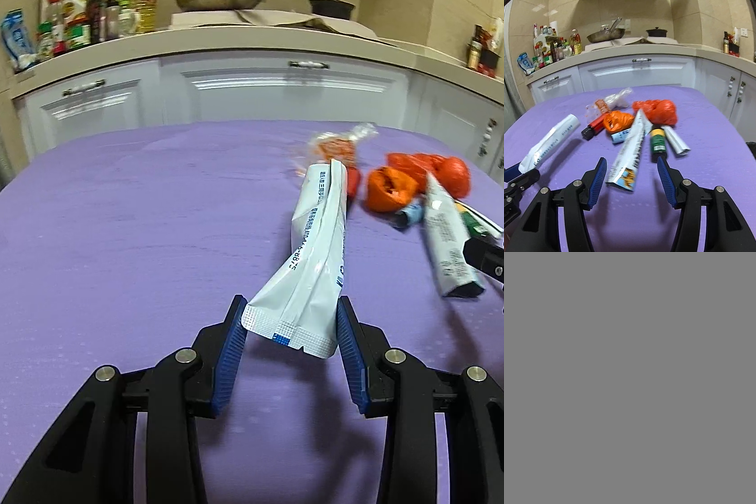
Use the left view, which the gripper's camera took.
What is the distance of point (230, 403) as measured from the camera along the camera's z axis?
12.3 centimetres

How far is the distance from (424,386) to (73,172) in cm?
41.1

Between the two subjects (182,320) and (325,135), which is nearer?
(182,320)

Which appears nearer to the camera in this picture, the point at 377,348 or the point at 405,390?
the point at 405,390

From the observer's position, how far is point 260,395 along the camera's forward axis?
126mm

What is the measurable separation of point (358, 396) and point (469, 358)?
123mm

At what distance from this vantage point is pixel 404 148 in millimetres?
361

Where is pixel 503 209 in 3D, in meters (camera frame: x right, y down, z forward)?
(0.322, -0.051, 0.246)

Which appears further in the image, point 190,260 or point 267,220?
point 267,220

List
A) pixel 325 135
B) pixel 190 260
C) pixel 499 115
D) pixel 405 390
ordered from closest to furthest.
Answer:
pixel 405 390, pixel 190 260, pixel 325 135, pixel 499 115

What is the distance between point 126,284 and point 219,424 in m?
0.11

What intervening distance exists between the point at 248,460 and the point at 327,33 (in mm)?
843

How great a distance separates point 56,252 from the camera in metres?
0.20

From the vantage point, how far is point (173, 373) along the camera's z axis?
0.07 m

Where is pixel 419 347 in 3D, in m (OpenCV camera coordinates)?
(0.098, 0.060, 0.138)

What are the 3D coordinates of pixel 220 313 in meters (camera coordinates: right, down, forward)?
(-0.020, 0.037, 0.164)

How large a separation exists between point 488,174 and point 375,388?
0.83 meters

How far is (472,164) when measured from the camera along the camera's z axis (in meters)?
0.35

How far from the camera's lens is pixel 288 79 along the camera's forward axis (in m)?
0.66

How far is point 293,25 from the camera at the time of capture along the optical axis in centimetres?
56.9

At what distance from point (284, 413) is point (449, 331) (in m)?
0.12

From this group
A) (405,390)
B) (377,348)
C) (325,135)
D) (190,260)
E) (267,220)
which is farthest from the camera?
(325,135)

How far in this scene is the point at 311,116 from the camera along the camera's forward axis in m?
0.74
